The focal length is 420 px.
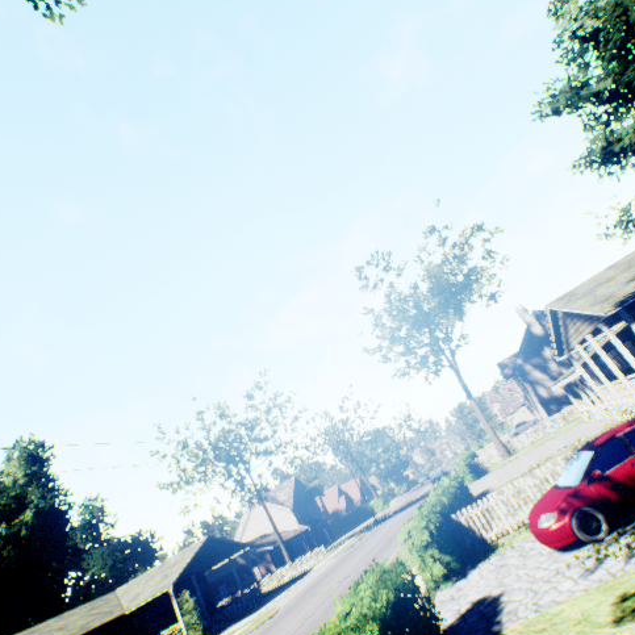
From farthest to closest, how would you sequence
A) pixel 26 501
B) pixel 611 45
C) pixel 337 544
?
pixel 337 544 > pixel 26 501 > pixel 611 45

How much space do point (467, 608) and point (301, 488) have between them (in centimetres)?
6194

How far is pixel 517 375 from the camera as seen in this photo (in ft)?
146

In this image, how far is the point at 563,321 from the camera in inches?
828

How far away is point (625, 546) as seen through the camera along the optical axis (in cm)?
750

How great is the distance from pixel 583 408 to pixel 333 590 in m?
23.6

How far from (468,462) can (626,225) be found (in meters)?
35.6

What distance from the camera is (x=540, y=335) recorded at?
43.9 meters

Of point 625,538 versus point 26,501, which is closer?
point 625,538

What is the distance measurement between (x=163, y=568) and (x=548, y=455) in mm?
30704

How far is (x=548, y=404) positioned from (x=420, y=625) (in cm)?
4258

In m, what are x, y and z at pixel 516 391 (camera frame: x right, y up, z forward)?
(27.39, -10.36, 55.75)

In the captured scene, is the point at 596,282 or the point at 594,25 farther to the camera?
the point at 594,25

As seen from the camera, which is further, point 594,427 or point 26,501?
point 26,501

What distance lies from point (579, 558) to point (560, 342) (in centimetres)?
1766

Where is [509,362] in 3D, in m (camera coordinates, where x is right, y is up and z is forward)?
(24.08, -5.82, 50.97)

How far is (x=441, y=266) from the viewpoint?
3606 centimetres

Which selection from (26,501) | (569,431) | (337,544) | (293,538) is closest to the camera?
(569,431)

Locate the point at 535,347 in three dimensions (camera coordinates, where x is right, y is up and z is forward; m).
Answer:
(23.80, -3.49, 44.31)

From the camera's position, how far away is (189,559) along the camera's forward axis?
3157 cm

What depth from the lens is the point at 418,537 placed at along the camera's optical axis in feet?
37.4

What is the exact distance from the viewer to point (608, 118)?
4782 cm

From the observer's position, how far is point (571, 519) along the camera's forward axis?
8.66 meters
